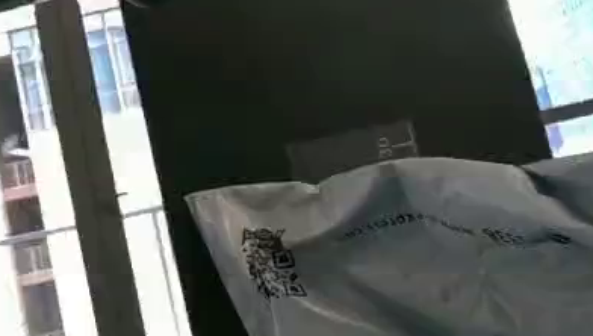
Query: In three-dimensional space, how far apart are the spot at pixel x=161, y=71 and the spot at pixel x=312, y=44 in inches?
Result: 1.6
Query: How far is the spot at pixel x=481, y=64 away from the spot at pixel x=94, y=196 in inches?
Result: 64.2
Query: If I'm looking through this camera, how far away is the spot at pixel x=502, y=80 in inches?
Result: 6.8
